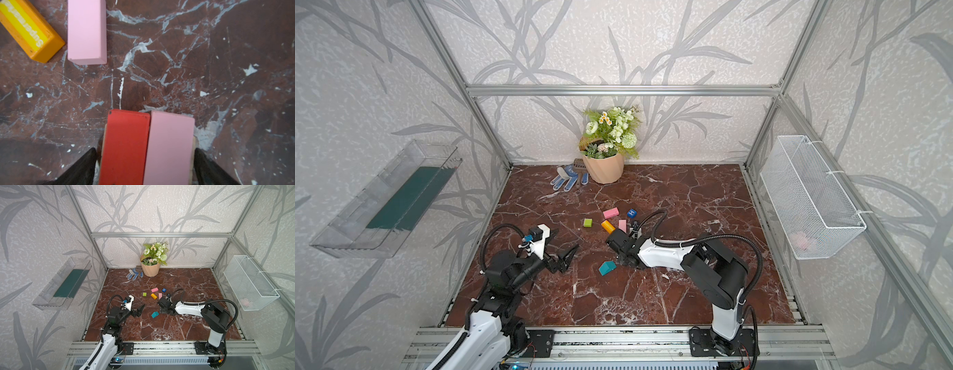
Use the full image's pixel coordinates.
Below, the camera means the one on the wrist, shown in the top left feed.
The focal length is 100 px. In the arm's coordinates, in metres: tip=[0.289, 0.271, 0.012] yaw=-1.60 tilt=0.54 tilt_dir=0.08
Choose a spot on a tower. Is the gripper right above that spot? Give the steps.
Tower: pixel (127, 144)
Spot straight below the gripper: (142, 152)
Gap right in the picture ~ -0.008 m
Gap up in the picture ~ 0.016 m
Picture right, in the arm's axes = (cos(yaw), sin(yaw)) = (cos(-1.60), sin(-1.60)) = (-0.029, -1.000)
Picture up, in the arm's axes = (-sin(yaw), cos(yaw)) = (1.000, -0.029)
Move = gap right * picture right + gap up * picture up = -0.008 * (-0.029, -1.000) + 0.016 * (1.000, -0.029) = (0.016, 0.008) m
New position = tip + move = (0.289, 0.271) + (0.016, 0.008) = (0.305, 0.279) m
Distance to move = sqrt(0.016**2 + 0.008**2) = 0.018 m
Lined up (within 0.02 m)? 0.018 < 0.02, so yes
